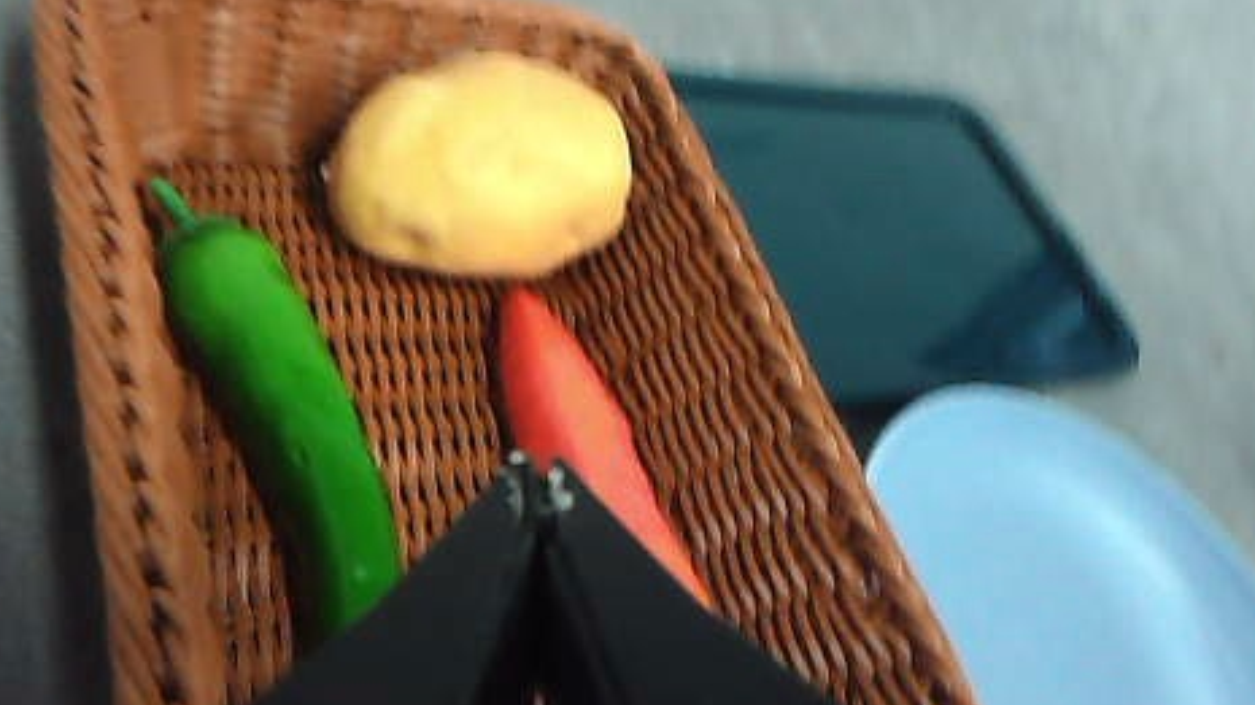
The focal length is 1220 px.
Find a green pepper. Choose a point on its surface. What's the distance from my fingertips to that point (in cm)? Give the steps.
Where the fingertips would meet: pixel (537, 500), depth ≈ 13.3 cm
Green pepper: pixel (279, 390), depth ≈ 28.7 cm
Ahead = object depth - fingertip depth = 28.7 - 13.3 = 15.4 cm
Right of the fingertips ≈ -6.1 cm
Down from the fingertips ≈ 0.5 cm
Distance = √(ahead² + right² + down²) = √(15.4² + (-6.1)² + 0.5²) = 16.6 cm
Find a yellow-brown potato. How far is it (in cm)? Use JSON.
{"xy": [479, 163], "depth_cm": 32.9}
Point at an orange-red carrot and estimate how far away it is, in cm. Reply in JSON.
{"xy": [578, 422], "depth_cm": 32.6}
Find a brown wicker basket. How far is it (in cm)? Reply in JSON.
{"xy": [101, 306], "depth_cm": 25.4}
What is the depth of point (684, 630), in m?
0.092
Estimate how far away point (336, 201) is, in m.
0.339
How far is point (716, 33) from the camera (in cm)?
55.2
